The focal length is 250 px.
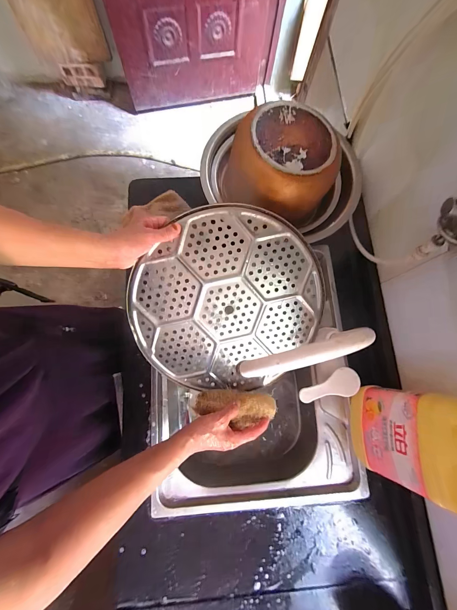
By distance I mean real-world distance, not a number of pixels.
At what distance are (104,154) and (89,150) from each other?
0.080 metres

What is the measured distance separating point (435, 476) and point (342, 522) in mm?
236

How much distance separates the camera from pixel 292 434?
589 millimetres

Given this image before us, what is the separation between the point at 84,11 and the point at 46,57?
30.4cm

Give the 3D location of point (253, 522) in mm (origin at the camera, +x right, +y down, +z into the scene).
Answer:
(48, 411, 474)

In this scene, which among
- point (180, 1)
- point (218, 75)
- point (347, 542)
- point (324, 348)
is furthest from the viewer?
point (218, 75)

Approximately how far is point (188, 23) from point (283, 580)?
2040 millimetres

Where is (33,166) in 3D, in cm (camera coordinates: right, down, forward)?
(-103.0, -73.2, 132.6)

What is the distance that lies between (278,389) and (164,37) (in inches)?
65.79

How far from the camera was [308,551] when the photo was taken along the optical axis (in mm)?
463

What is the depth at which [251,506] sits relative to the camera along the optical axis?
0.473 m

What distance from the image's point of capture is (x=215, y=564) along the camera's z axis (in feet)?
1.499

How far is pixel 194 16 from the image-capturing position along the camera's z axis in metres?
1.209

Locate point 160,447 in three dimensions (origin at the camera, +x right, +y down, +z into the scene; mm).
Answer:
(-109, 228, 402)

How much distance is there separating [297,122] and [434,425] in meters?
0.550

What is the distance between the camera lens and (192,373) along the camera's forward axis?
52.4 centimetres

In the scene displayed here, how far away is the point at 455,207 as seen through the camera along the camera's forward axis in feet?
0.975

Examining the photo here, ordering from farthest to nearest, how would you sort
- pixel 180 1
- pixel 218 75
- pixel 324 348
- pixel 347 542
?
pixel 218 75 → pixel 180 1 → pixel 347 542 → pixel 324 348

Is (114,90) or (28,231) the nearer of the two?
(28,231)

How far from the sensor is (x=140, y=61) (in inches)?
50.73

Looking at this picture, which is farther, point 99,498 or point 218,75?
point 218,75

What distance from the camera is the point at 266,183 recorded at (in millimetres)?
447

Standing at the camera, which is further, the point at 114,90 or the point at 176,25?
the point at 114,90
